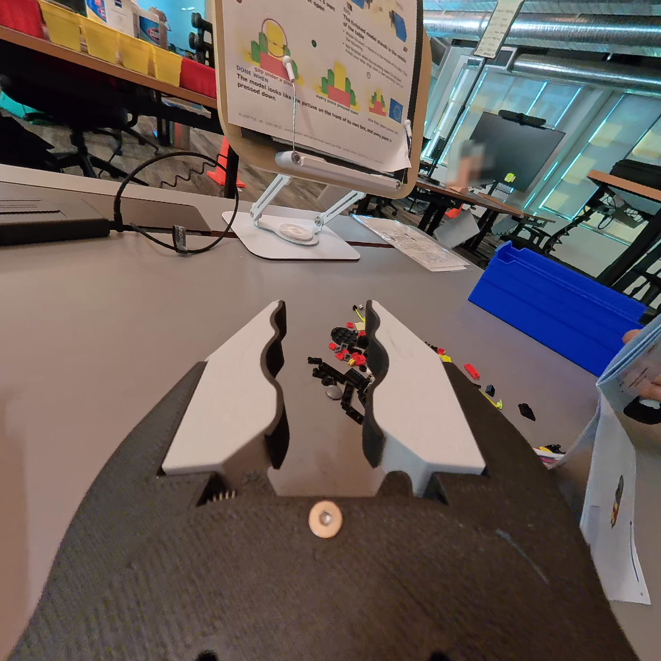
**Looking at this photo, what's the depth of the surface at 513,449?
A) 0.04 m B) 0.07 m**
B

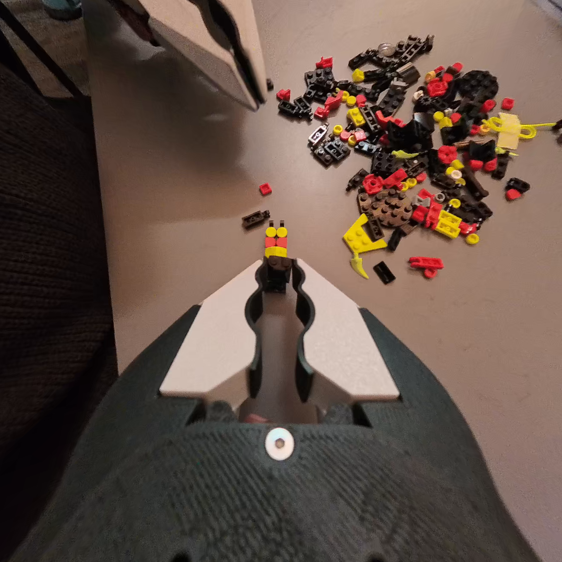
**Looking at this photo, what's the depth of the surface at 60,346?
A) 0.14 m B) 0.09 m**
A

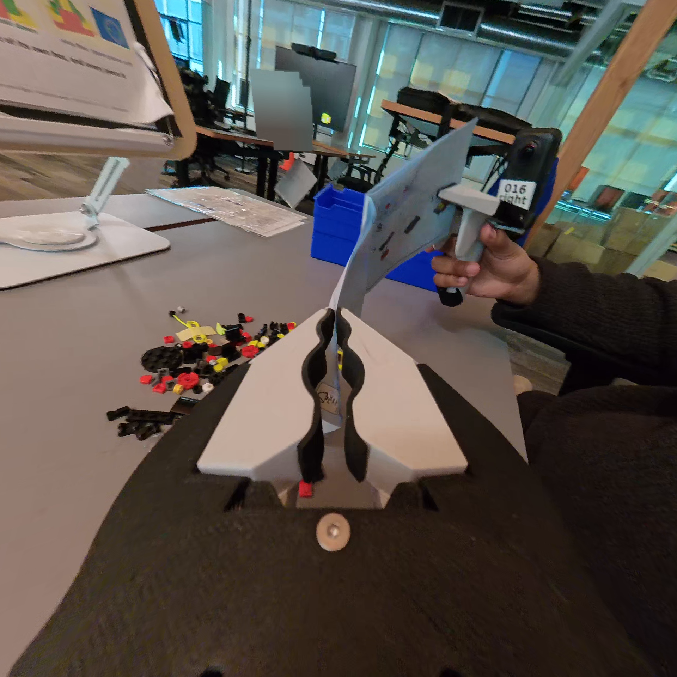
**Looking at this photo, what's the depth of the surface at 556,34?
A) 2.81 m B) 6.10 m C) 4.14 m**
C

